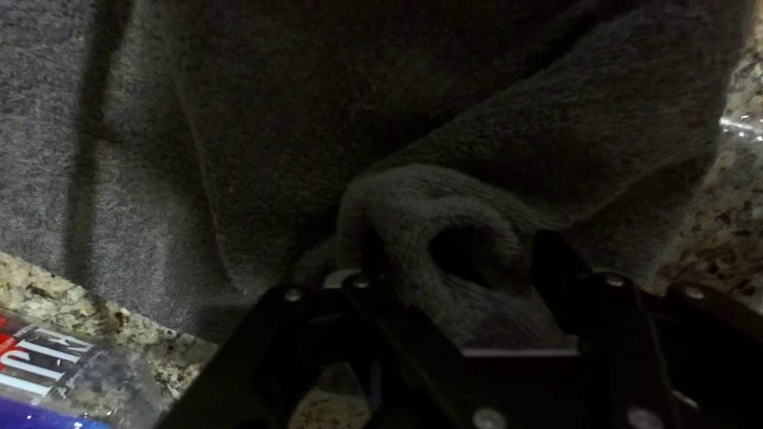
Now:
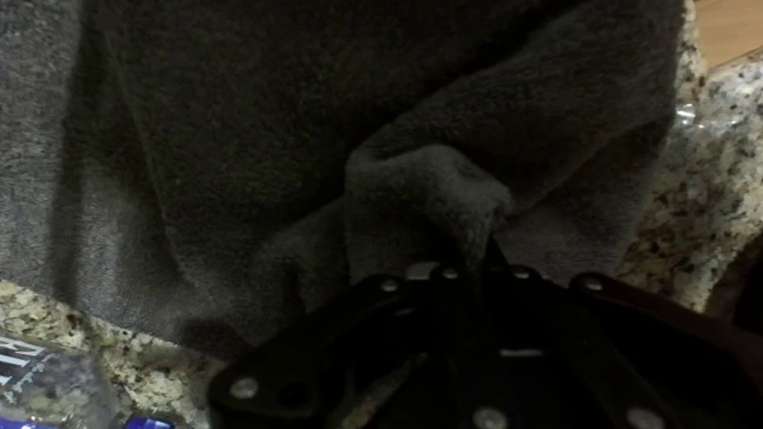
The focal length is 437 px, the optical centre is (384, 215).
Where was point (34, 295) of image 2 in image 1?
[85, 292]
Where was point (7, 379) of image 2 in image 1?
[60, 375]
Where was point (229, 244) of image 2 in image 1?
[278, 251]
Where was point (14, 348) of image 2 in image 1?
[66, 343]
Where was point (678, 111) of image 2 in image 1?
[744, 127]
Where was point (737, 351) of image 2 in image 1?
on the gripper
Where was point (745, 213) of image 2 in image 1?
out of view
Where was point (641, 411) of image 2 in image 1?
on the gripper
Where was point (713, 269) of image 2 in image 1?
out of view
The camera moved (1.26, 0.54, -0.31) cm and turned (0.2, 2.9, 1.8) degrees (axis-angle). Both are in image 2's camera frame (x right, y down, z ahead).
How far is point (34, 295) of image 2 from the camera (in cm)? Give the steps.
In image 1: (85, 292)
Lens distortion: small
Corrected for the turn = (85, 292) rotated by (-0.2, -2.9, -1.8) degrees = (54, 307)
Disparity in x = 54 - 34 = 20 px
Pixels from centre = 54 - 384 = -330 px
Depth = (focal length * move right - pixels from centre * move ahead) / disparity = (437 * 1.26 - (-330) * (-0.31)) / 20 = (550.62 - 102.3) / 20 = 448.32 / 20 = 22.4 cm
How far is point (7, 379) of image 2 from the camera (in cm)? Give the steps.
In image 1: (60, 375)
Lens distortion: small
Corrected for the turn = (60, 375) rotated by (-0.2, -2.9, -1.8) degrees = (29, 394)
Disparity in x = 29 - 7 = 22 px
Pixels from centre = 29 - 384 = -355 px
Depth = (focal length * move right - pixels from centre * move ahead) / disparity = (437 * 1.26 - (-355) * (-0.31)) / 22 = (550.62 - 110.05) / 22 = 440.57 / 22 = 20.0 cm
